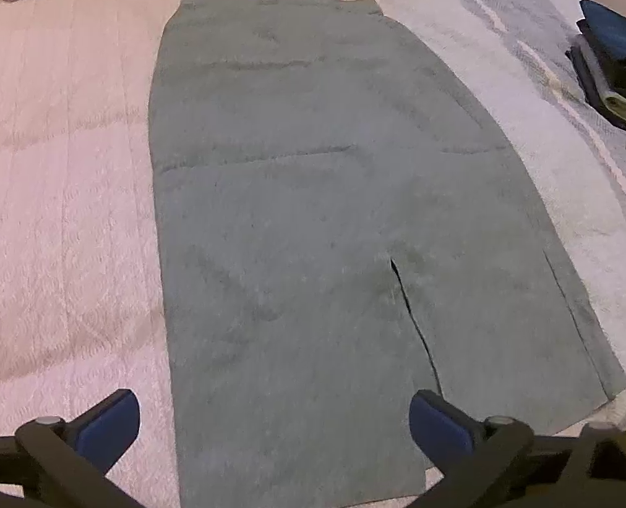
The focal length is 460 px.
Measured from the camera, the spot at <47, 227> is 38.0 centimeters away.
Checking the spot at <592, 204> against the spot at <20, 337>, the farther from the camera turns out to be the spot at <592, 204>.
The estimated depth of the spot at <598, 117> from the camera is 72.7 centimeters.
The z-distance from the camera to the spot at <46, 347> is 32.1 centimeters.
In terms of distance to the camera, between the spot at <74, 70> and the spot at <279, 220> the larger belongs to the spot at <74, 70>.
